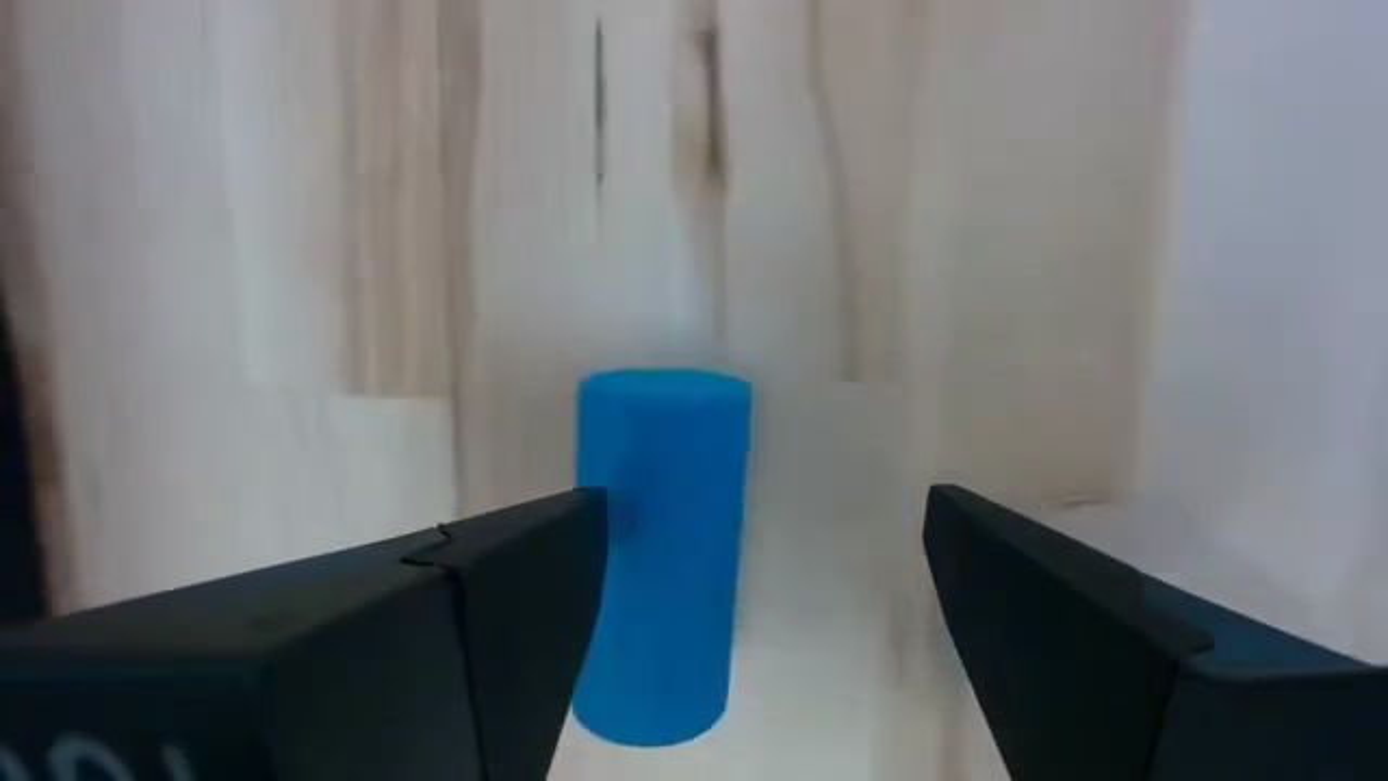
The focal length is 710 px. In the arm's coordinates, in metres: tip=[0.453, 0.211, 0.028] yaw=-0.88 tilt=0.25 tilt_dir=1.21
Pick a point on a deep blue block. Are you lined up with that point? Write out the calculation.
Deep blue block: pixel (662, 415)
Going straight down, the gripper lands at: (770, 487)
Gap right in the picture ≈ -0.016 m
Gap up in the picture ≈ 0.017 m
Picture right, in the arm's axes = (cos(yaw), sin(yaw)) = (cos(-0.88), sin(-0.88)) = (0.637, -0.771)
Picture up, in the arm's axes = (-sin(yaw), cos(yaw)) = (0.771, 0.637)
Move = gap right × picture right + gap up × picture up = -0.016 × (0.637, -0.771) + 0.017 × (0.771, 0.637) = (0.003, 0.023) m
Goal = tip + move = (0.453, 0.211) + (0.003, 0.023) = (0.456, 0.234) m
Distance to move = √(0.003² + 0.023²) = 0.023 m
Lined up (within 0.02 m)? 0.023 ≥ 0.02, so no
